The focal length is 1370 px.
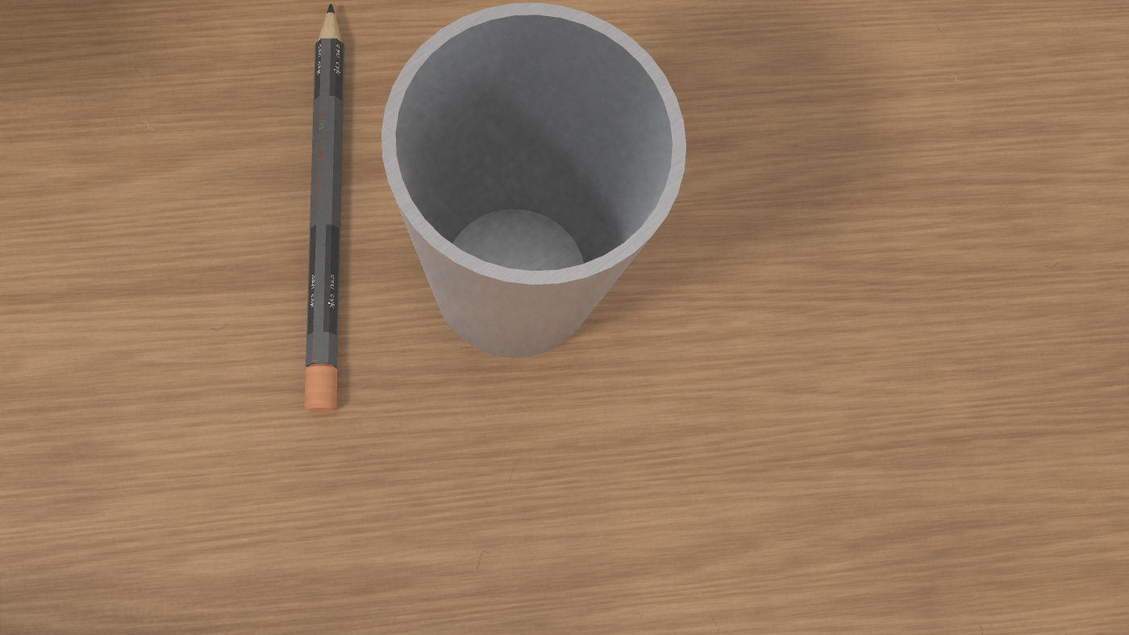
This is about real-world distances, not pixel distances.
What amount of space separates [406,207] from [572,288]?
39 mm

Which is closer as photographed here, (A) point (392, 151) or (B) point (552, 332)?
(A) point (392, 151)

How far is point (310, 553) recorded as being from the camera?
0.36 metres

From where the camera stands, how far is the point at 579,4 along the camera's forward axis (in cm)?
41.3

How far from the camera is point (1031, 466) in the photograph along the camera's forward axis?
38.3cm

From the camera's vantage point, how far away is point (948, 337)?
1.287 feet

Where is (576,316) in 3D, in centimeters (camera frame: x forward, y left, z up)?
(33.6, -0.3, 0.0)

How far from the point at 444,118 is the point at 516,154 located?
3.8cm

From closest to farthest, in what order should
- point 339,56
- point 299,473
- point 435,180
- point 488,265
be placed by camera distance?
1. point 488,265
2. point 435,180
3. point 299,473
4. point 339,56

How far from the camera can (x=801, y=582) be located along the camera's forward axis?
369mm

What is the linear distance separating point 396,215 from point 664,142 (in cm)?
11.3

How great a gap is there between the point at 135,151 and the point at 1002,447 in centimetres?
25.9

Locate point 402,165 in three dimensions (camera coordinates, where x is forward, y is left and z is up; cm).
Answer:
(29.9, 3.5, 3.3)

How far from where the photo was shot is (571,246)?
0.39 m

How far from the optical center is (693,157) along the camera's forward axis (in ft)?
1.32

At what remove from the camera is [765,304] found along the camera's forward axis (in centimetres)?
39.1
